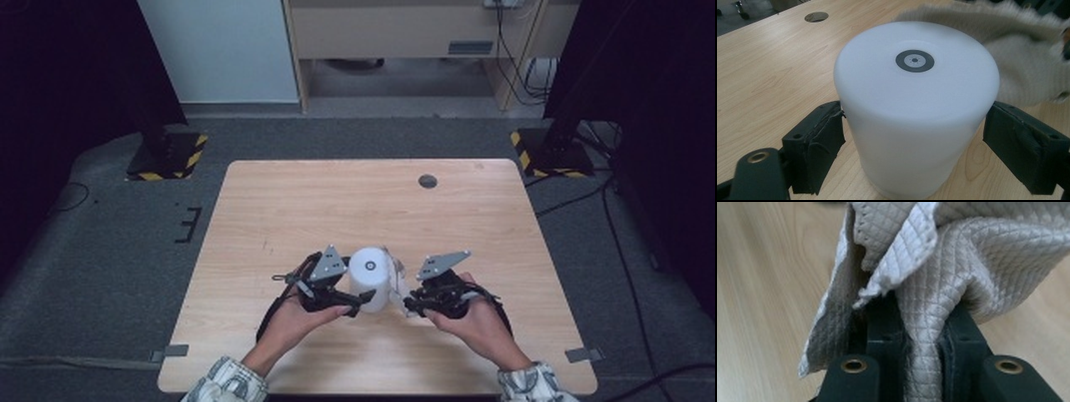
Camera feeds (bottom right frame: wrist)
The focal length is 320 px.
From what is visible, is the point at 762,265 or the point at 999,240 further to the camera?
the point at 762,265

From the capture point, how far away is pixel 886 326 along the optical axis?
84mm

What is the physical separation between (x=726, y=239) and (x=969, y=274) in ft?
0.73

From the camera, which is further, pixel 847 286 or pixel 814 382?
pixel 814 382

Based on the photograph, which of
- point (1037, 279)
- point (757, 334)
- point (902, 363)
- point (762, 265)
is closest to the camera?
point (902, 363)

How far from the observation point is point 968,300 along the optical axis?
0.10 m

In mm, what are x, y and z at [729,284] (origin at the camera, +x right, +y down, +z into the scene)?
(-118, -13, 222)

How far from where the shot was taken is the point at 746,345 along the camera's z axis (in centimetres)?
19.8

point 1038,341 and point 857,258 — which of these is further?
point 1038,341

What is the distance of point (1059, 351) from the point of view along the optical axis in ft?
0.56

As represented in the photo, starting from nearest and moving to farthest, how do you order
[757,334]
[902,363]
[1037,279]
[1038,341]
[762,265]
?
[902,363]
[1037,279]
[1038,341]
[757,334]
[762,265]

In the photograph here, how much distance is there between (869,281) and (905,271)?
0.02 meters

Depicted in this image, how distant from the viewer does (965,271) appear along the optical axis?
0.09 m

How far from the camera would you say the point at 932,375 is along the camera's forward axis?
8.2 centimetres

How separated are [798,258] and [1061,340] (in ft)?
0.57

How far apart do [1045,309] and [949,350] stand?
12.6cm

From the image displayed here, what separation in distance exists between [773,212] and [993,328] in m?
0.19

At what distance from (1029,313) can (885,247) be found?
128mm

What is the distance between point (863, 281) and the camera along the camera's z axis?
0.09 m

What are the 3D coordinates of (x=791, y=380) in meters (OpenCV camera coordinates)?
(-0.059, 0.046, 0.184)

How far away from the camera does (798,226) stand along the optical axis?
0.24m

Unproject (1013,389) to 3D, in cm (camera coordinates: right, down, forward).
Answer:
(2.4, 1.7, 6.4)

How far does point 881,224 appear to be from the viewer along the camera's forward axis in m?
0.08
